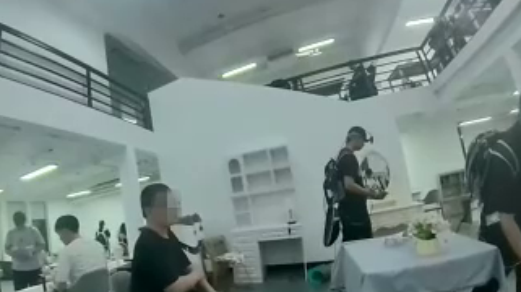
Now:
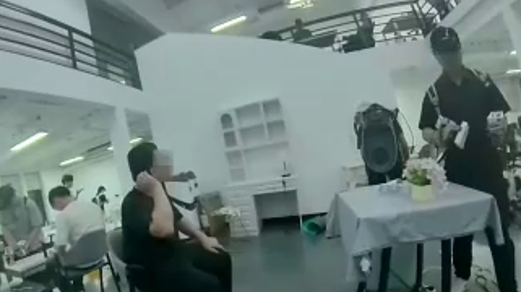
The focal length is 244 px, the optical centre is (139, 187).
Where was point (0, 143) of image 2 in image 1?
[11, 171]
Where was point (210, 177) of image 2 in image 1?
[215, 221]
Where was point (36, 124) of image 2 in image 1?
[47, 156]
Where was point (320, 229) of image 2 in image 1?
[325, 279]
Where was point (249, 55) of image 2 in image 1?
[258, 103]
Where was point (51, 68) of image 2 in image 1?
[67, 105]
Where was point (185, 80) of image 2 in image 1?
[196, 124]
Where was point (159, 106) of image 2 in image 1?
[169, 148]
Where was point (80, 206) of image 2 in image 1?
[83, 245]
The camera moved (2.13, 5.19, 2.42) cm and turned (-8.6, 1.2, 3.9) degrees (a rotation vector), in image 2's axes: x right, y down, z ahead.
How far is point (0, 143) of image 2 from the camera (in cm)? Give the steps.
Match in image 1: (11, 171)
Lens distortion: too large to triangulate
Depth ≈ 487.8 cm
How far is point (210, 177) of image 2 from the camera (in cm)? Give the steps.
Match in image 1: (215, 221)
Lens distortion: small
Corrected for the turn = (215, 221) rotated by (8.6, -1.2, -3.9) degrees = (210, 179)
Disparity in y = 179 - 177 = 2 px, too small to triangulate
Depth ≈ 422.5 cm
